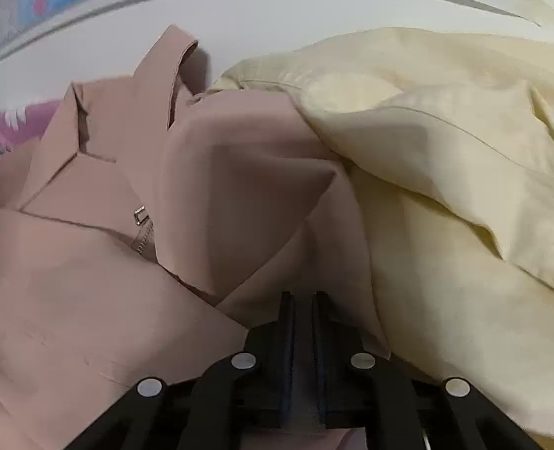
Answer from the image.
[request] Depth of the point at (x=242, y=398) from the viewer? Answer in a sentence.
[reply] I'd estimate 67 mm.
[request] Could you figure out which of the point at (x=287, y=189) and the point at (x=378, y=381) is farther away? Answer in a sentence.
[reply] The point at (x=287, y=189) is the more distant one.
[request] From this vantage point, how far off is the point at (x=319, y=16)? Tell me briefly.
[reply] 127 mm or so.
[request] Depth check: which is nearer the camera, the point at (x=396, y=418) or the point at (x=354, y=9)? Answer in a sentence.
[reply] The nearer one is the point at (x=396, y=418).
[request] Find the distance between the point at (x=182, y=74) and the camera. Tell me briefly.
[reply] 175 mm.
